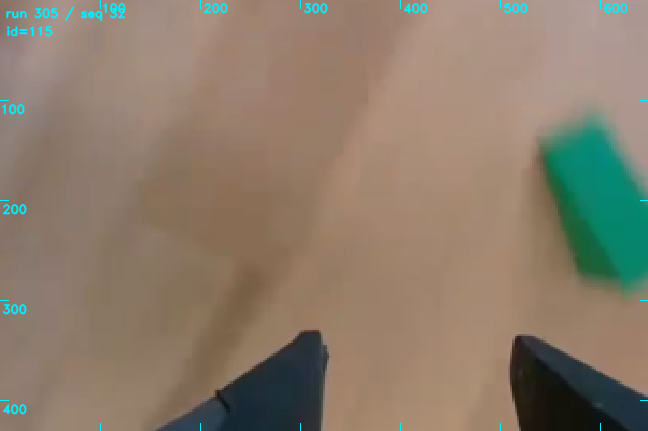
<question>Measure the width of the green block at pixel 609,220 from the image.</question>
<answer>My estimate is 34 millimetres.</answer>
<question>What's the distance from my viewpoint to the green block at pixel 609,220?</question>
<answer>Roughly 193 millimetres.</answer>
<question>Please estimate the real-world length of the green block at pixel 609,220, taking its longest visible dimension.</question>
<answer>66 millimetres.</answer>
